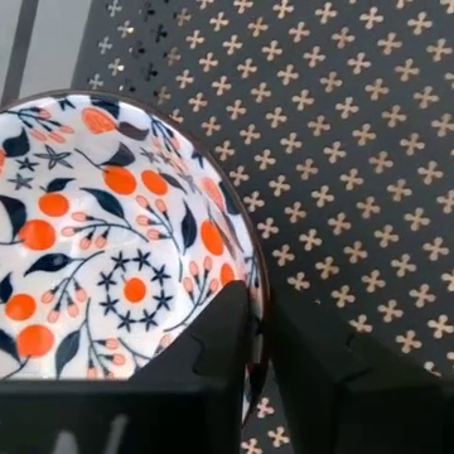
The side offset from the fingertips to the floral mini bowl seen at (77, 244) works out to 6.7 centimetres to the left.
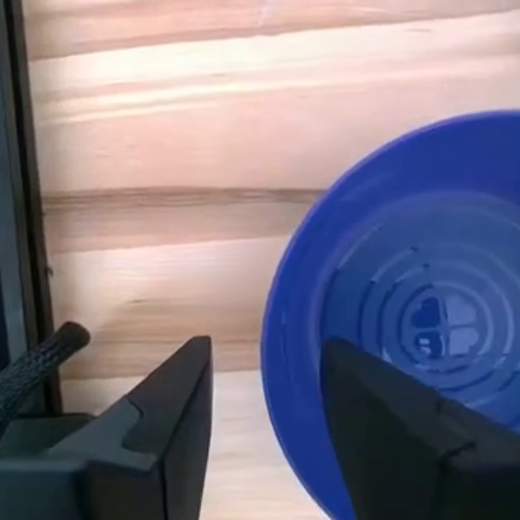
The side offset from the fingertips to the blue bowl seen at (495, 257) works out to 7.3 centimetres to the right.
